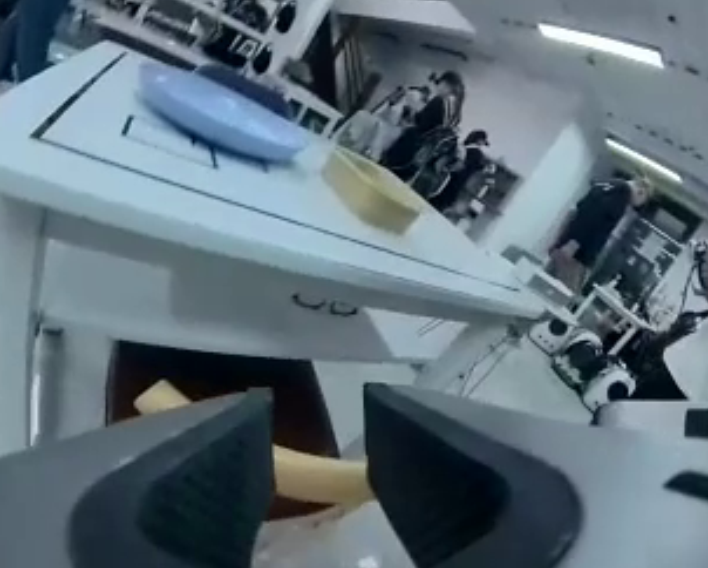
- Estimate the camera's range to the spot at (479, 78). Use m. Round it.
- 4.5 m
- Compute the depth of the spot at (521, 200) in camera coordinates. Use m. Round it.
- 4.5 m
- What is the direct line distance between the spot at (479, 78) and the spot at (594, 12), in m? Round it.
- 2.3 m
- How far off is the spot at (369, 247) from whoever took this picture, in m? Round it.
- 0.4 m
